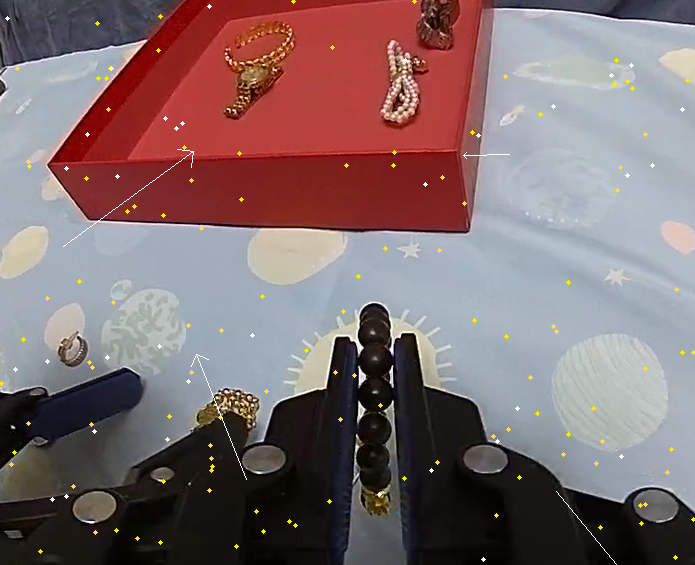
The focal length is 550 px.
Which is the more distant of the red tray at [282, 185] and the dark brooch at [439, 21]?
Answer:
The dark brooch.
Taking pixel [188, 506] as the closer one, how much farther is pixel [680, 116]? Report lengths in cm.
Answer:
18.5 cm.
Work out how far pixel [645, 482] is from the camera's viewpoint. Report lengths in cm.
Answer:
16.7 cm.
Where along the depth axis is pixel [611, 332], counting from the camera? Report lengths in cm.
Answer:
20.3 cm.
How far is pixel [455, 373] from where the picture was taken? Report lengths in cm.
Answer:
21.2 cm.
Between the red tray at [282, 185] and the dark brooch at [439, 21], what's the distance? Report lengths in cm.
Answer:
18.7 cm.
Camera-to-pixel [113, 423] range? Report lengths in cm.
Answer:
23.6 cm.
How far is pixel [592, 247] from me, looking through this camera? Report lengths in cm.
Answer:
22.6 cm.
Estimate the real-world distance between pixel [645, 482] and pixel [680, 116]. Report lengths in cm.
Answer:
20.1 cm.
